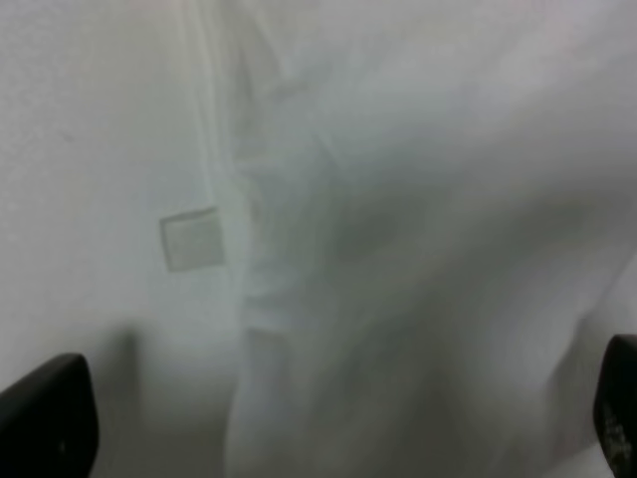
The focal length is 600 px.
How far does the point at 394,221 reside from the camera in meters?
0.166

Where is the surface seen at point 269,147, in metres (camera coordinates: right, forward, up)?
(-0.012, 0.151, 0.022)

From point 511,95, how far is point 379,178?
4.7 cm

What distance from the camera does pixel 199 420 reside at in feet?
0.498

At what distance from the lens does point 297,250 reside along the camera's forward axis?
15.6 cm

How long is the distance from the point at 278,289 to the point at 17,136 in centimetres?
6.9

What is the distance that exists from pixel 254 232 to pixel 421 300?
52 millimetres

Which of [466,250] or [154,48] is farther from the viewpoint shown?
[466,250]

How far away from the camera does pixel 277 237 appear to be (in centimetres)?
15.4

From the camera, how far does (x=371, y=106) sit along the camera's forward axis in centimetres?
16.0

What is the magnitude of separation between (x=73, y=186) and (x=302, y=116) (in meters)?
0.057

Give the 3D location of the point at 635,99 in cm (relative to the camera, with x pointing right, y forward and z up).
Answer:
(9.5, 18.3, 4.1)

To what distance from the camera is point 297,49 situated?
0.499 feet

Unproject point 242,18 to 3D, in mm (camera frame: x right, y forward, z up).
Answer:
(-18, 147, 52)

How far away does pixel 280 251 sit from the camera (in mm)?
154

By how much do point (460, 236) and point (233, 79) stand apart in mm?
76

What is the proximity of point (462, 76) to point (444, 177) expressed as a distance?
2.8cm

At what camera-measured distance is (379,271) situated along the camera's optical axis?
0.166 meters

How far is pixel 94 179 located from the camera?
13.7cm
